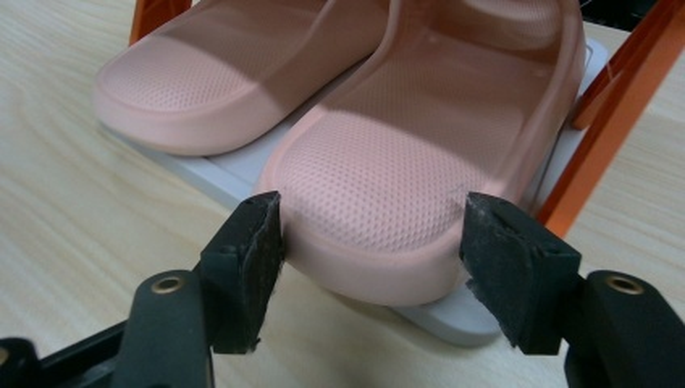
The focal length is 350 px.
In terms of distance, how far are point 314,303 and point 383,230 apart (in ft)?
0.178

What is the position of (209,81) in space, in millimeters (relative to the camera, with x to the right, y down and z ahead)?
(-59, -50, 156)

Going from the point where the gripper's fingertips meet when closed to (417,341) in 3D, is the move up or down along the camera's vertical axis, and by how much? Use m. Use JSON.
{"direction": "down", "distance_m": 0.046}

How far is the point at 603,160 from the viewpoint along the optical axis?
0.113 m

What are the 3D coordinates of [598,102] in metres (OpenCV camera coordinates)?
(0.123, -0.044, 0.167)

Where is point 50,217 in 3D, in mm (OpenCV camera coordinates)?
(-130, 11, 156)

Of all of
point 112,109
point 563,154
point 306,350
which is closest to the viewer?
point 306,350

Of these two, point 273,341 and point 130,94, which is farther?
point 130,94

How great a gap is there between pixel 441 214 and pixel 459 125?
0.055 metres

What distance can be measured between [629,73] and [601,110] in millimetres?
13

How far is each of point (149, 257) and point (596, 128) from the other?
0.174 meters

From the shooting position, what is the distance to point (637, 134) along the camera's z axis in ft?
0.674

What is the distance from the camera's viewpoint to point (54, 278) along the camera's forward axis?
0.136m

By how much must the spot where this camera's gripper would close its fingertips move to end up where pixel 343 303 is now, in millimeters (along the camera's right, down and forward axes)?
(-8, 35, 21)

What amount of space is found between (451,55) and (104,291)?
191 millimetres

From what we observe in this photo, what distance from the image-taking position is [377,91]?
0.514 feet

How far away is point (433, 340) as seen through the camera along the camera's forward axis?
0.125 meters

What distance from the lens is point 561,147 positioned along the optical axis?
17.8 cm

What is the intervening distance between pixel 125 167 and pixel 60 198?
1.19 inches

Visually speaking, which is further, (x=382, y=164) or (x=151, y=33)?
(x=151, y=33)

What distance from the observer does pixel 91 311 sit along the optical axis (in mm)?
128

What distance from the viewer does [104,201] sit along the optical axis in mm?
162

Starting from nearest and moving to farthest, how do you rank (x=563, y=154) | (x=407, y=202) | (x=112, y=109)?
(x=407, y=202) → (x=112, y=109) → (x=563, y=154)

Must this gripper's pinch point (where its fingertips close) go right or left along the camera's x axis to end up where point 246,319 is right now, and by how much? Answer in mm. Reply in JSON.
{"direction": "left", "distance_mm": 27}

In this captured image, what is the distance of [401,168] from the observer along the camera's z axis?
0.350ft

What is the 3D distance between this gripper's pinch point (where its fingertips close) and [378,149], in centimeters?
2.1

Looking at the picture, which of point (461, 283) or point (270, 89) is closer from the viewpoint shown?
point (461, 283)
